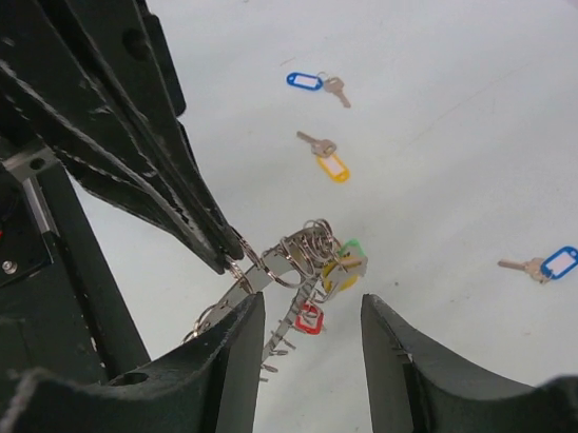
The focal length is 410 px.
Q: From the camera's view, the space between the blue-tagged key located at (558,263) and the silver key located at (324,148) lies on which side of the blue-tagged key located at (558,263), left or right?
A: Left.
Q: If the arm swaps the places of the blue-tagged key located at (558,263) and the silver key located at (324,148), which way does the silver key located at (324,148) travel in the image, right or left?
A: Right.
